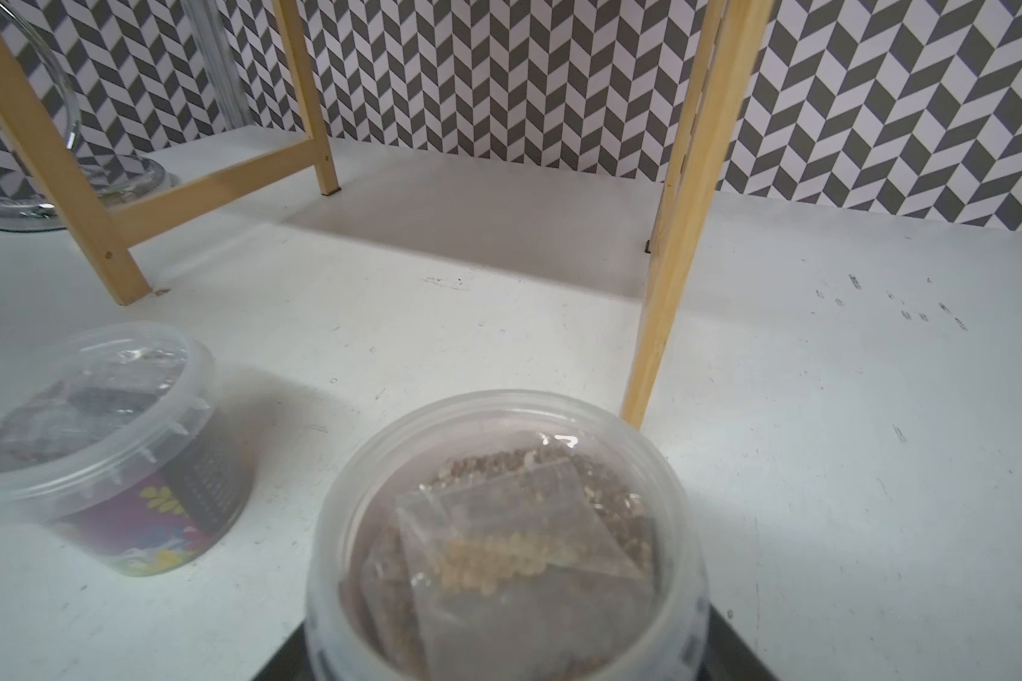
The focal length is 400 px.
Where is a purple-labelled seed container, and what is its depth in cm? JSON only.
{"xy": [89, 445], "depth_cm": 12.1}
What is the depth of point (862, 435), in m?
0.206
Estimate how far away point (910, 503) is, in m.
0.179
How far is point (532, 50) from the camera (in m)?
0.484
